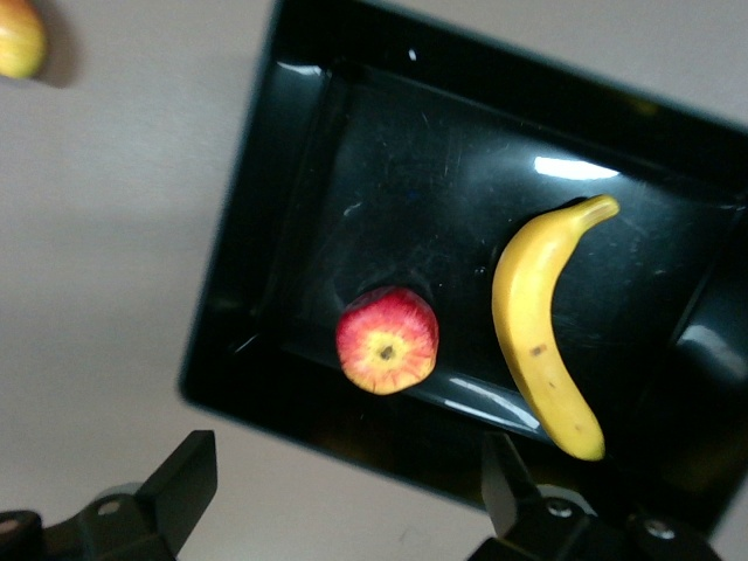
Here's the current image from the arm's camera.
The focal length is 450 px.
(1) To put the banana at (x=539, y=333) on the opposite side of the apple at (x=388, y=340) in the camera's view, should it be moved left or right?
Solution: left
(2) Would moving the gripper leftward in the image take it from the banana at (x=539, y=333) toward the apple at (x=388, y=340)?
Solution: yes
